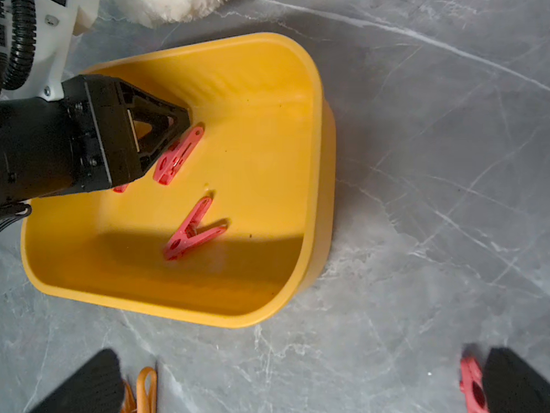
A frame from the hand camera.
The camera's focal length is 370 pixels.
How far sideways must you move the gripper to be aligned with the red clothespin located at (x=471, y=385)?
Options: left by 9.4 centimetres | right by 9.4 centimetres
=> right by 9.4 centimetres
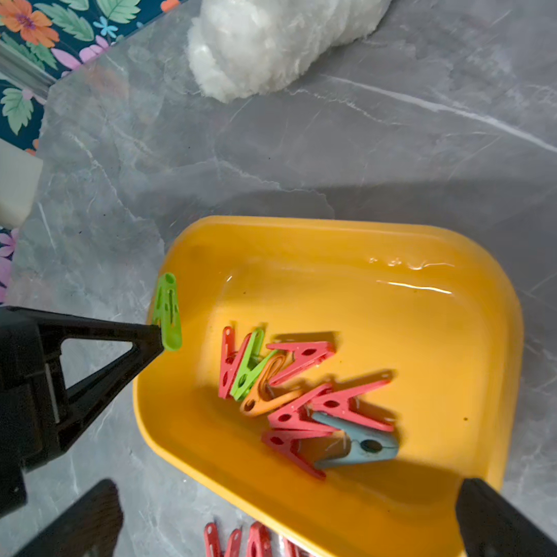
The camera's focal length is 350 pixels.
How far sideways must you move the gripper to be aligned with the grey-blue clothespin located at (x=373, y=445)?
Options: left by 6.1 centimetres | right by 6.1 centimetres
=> right by 6.1 centimetres
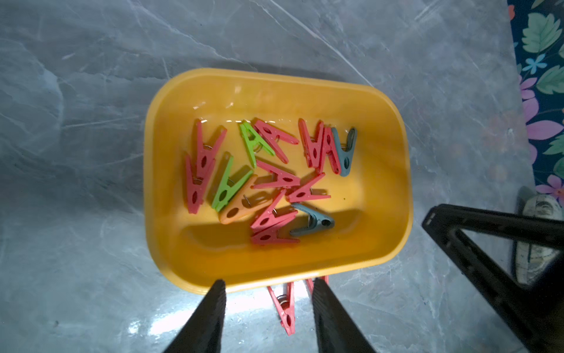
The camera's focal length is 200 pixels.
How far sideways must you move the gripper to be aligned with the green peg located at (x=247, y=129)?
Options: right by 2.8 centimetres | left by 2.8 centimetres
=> left by 2.8 centimetres
